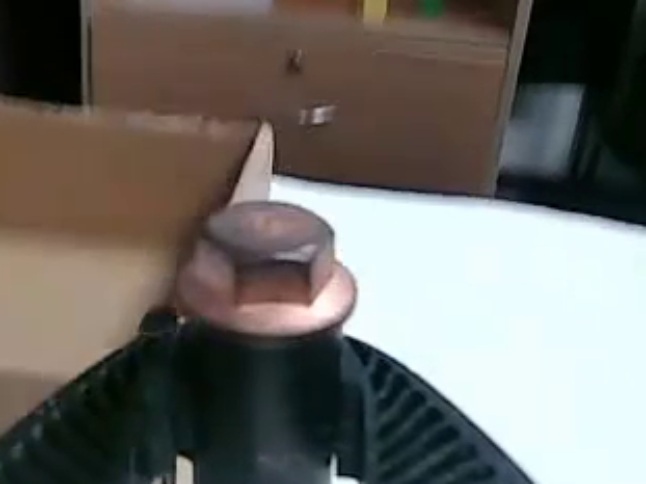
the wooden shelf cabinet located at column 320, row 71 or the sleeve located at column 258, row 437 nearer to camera sleeve
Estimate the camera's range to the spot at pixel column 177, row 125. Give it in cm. 33.1
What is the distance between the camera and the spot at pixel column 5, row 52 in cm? 169.1
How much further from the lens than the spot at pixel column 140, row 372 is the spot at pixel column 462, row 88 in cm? 100.3
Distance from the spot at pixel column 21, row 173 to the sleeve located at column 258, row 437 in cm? 25.1
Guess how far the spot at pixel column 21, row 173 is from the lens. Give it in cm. 34.0
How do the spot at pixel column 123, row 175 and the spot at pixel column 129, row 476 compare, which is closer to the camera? spot at pixel column 129, row 476
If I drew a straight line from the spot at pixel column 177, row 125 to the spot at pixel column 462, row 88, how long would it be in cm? 83.1
